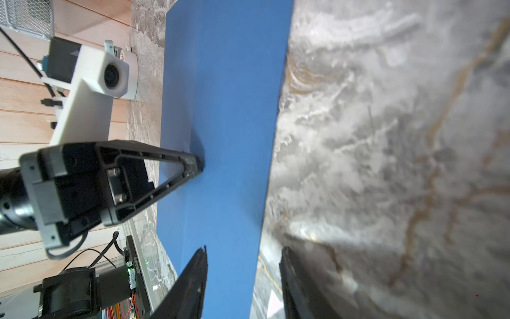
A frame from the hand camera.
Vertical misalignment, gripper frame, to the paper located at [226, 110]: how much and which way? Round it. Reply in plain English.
Around 6 cm up, I think.

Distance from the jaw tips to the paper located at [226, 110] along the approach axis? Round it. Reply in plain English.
That'd be 7 cm.

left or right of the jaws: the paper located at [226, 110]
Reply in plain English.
Left, no doubt.

